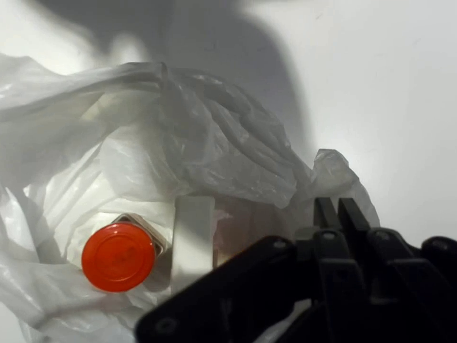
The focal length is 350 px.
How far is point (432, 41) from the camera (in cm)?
44.0
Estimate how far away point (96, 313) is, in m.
0.28
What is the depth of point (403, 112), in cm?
42.2
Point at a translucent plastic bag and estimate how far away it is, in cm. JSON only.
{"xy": [234, 147], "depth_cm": 30.7}
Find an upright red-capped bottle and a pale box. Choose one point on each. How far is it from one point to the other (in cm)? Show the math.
Upright red-capped bottle: pixel (118, 257), depth ≈ 22.2 cm
Pale box: pixel (192, 233), depth ≈ 29.2 cm
Offset in the image plane ≈ 3.1 cm
Depth offset = 29.2 − 22.2 = 7.0 cm
Straight-line distance = √(offset in the image plane² + depth offset²) = √(3.1² + 7.0²) = 7.7 cm
